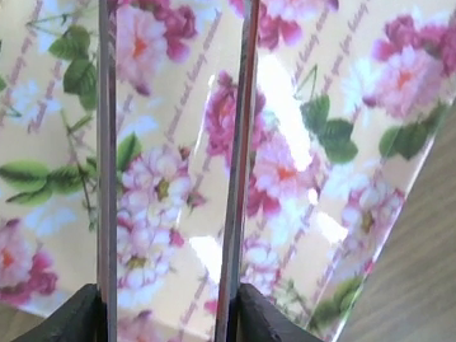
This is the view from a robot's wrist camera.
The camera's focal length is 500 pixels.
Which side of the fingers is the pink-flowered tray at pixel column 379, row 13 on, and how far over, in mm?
right 96
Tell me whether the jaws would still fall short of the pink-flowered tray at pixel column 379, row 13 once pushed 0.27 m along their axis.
no
